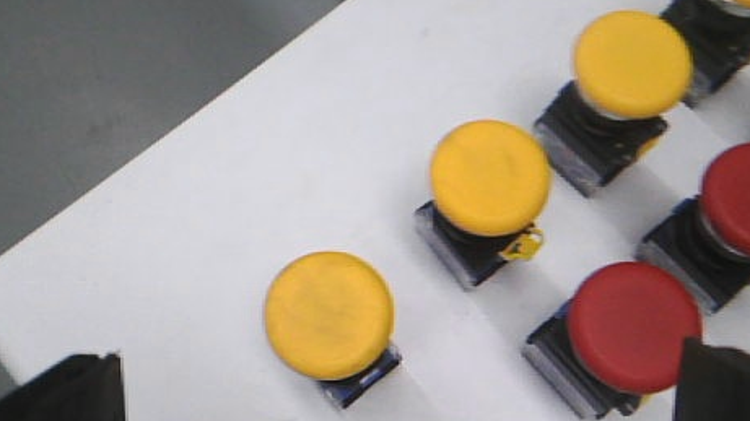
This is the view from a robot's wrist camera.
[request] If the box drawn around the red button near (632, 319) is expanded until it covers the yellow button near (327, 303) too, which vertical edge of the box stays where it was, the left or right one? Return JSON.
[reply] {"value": "right"}
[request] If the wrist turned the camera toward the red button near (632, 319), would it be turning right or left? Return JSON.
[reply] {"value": "right"}
